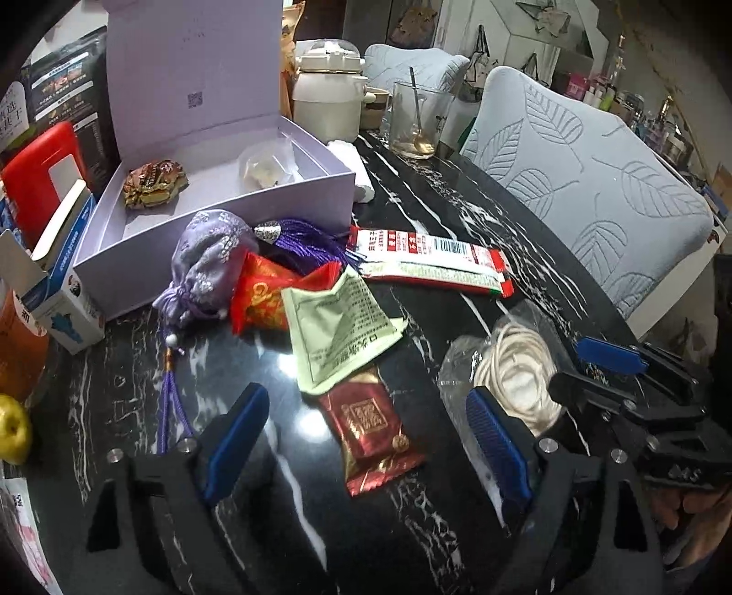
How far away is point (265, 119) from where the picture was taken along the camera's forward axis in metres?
0.290

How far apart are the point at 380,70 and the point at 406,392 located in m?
0.880

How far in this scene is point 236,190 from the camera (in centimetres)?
26.0

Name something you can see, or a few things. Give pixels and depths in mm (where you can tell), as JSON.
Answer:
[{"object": "white kettle", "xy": [327, 98], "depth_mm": 276}, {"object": "blue-white carton", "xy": [63, 284]}, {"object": "orange-red packet", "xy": [265, 298], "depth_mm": 149}, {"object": "purple tassel", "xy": [301, 242], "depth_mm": 183}, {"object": "yellow apple", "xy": [14, 428]}, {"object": "long red-white packet", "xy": [430, 261], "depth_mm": 209}]

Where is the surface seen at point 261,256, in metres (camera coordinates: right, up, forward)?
(-0.071, 0.037, 0.182)

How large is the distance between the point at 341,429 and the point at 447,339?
94 mm

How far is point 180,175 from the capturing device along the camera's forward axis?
0.242 meters

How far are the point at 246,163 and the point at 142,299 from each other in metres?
0.168

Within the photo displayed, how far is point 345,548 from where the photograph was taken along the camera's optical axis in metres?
0.099

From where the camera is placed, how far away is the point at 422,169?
13.60 inches

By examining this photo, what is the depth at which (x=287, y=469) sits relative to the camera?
0.121 m

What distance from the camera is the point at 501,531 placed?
10.5cm

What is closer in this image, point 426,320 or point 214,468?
point 214,468

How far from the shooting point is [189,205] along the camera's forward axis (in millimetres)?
240

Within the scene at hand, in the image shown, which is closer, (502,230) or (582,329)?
(582,329)

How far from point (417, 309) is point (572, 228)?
32.1 centimetres

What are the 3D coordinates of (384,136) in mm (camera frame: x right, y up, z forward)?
(35, 302, 422)

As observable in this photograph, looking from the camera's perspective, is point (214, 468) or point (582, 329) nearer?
point (214, 468)
